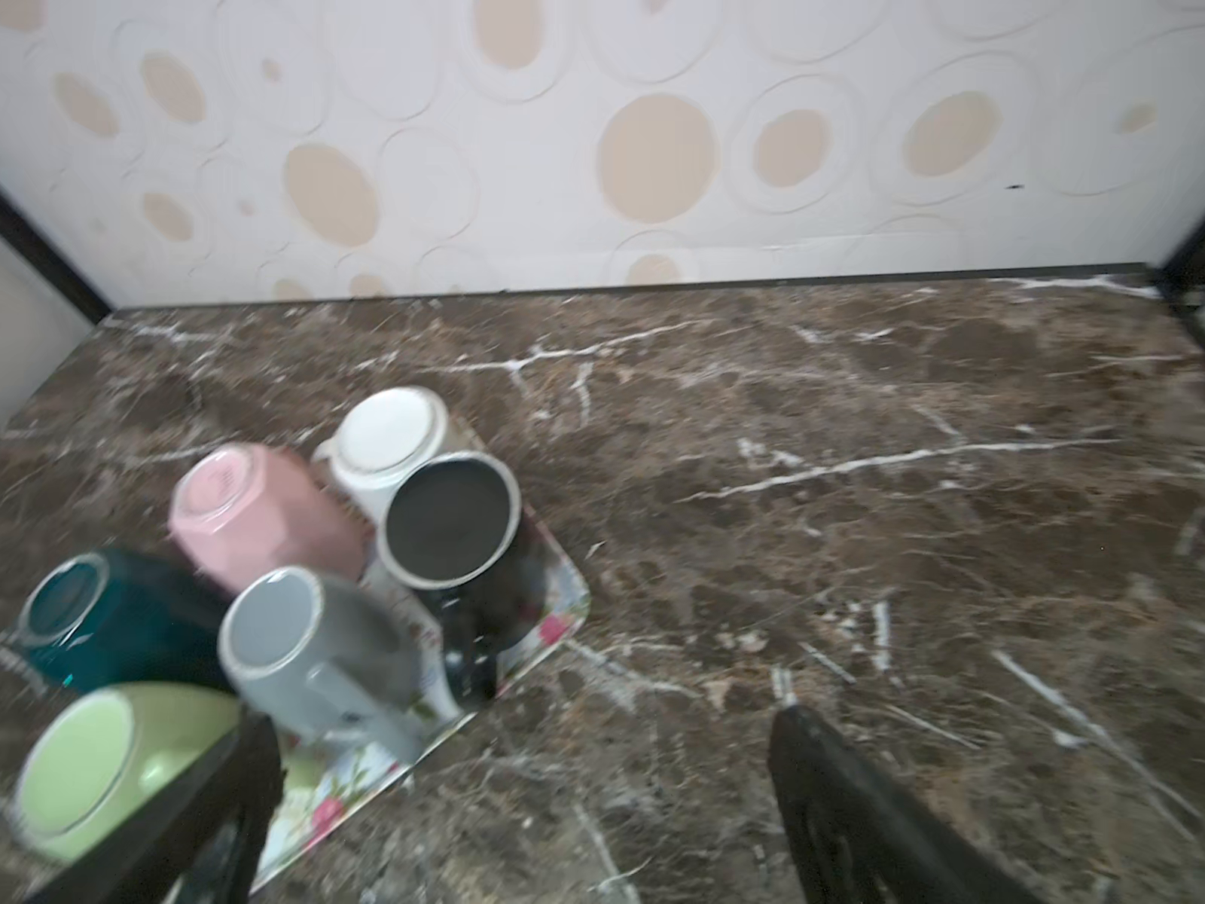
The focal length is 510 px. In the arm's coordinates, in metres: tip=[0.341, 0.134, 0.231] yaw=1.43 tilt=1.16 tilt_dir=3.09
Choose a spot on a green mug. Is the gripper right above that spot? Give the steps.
Green mug: at (131, 732)
Spot straight below the gripper: (611, 831)
Gap right in the image ≈ -0.209 m
Gap up in the image ≈ 0.032 m
Image right, in the arm's axes = (cos(yaw), sin(yaw)) = (cos(1.43), sin(1.43)) = (0.140, 0.990)
Image up, in the arm's axes = (-sin(yaw), cos(yaw)) = (-0.990, 0.140)
Move = gap right × image right + gap up × image up = -0.209 × (0.140, 0.990) + 0.032 × (-0.990, 0.140) = (-0.061, -0.202) m
Goal = tip + move = (0.341, 0.134) + (-0.061, -0.202) = (0.280, -0.068) m
Distance to move = √((-0.061)² + (-0.202)²) = 0.211 m
Lined up (within 0.02 m)? 0.211 ≥ 0.02, so no
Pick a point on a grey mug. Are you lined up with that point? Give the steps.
Grey mug: at (316, 657)
Spot straight below the gripper: (611, 831)
Gap right in the image ≈ -0.128 m
Gap up in the image ≈ 0.061 m
Image right, in the arm's axes = (cos(yaw), sin(yaw)) = (cos(1.43), sin(1.43)) = (0.140, 0.990)
Image up, in the arm's axes = (-sin(yaw), cos(yaw)) = (-0.990, 0.140)
Move = gap right × image right + gap up × image up = -0.128 × (0.140, 0.990) + 0.061 × (-0.990, 0.140) = (-0.078, -0.118) m
Goal = tip + move = (0.341, 0.134) + (-0.078, -0.118) = (0.263, 0.016) m
Distance to move = √((-0.078)² + (-0.118)²) = 0.141 m
Lined up (within 0.02 m)? 0.141 ≥ 0.02, so no
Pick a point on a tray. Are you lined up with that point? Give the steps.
Tray: at (361, 770)
Spot straight below the gripper: (611, 831)
Gap right in the image ≈ -0.144 m
Gap up in the image ≈ 0.030 m
Image right, in the arm's axes = (cos(yaw), sin(yaw)) = (cos(1.43), sin(1.43)) = (0.140, 0.990)
Image up, in the arm's axes = (-sin(yaw), cos(yaw)) = (-0.990, 0.140)
Move = gap right × image right + gap up × image up = -0.144 × (0.140, 0.990) + 0.030 × (-0.990, 0.140) = (-0.050, -0.138) m
Goal = tip + move = (0.341, 0.134) + (-0.050, -0.138) = (0.291, -0.004) m
Distance to move = √((-0.050)² + (-0.138)²) = 0.147 m
Lined up (within 0.02 m)? 0.147 ≥ 0.02, so no
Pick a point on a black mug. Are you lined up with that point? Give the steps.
Black mug: at (457, 538)
Spot straight below the gripper: (611, 831)
Gap right in the image ≈ -0.062 m
Gap up in the image ≈ 0.113 m
Image right, in the arm's axes = (cos(yaw), sin(yaw)) = (cos(1.43), sin(1.43)) = (0.140, 0.990)
Image up, in the arm's axes = (-sin(yaw), cos(yaw)) = (-0.990, 0.140)
Move = gap right × image right + gap up × image up = -0.062 × (0.140, 0.990) + 0.113 × (-0.990, 0.140) = (-0.121, -0.046) m
Goal = tip + move = (0.341, 0.134) + (-0.121, -0.046) = (0.220, 0.088) m
Distance to move = √((-0.121)² + (-0.046)²) = 0.129 m
Lined up (within 0.02 m)? 0.129 ≥ 0.02, so no
